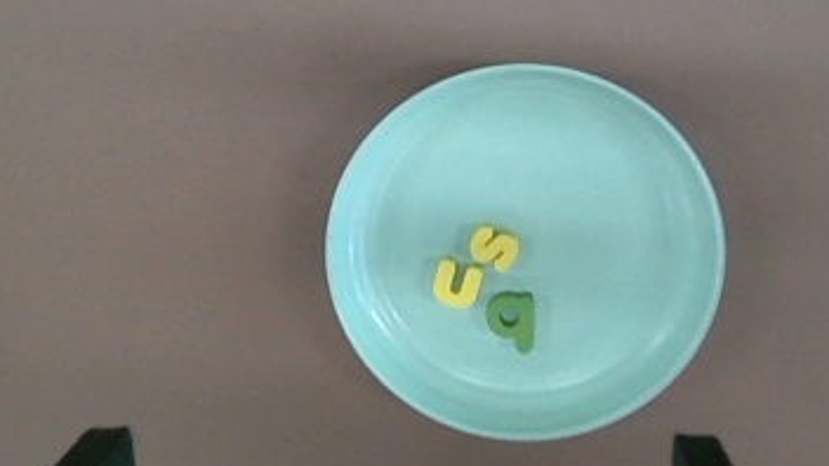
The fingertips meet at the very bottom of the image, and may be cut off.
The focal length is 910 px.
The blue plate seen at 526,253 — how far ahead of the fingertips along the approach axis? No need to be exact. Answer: 30cm in the pointing direction.
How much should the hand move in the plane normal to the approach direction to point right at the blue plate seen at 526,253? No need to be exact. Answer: Aligning the claw with the blue plate seen at 526,253 in the gripper's frame takes 4cm to the right and 4cm down.
